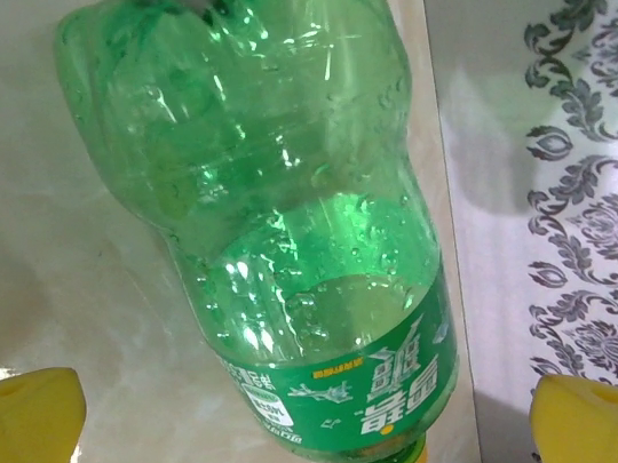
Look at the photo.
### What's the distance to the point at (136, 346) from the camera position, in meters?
0.12 m.

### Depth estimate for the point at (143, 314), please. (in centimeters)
12 cm.

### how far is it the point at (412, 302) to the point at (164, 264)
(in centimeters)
7 cm.

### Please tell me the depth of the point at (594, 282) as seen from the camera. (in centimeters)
17 cm.

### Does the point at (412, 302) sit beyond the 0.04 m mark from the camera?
Yes.

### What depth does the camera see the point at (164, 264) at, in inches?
5 in.

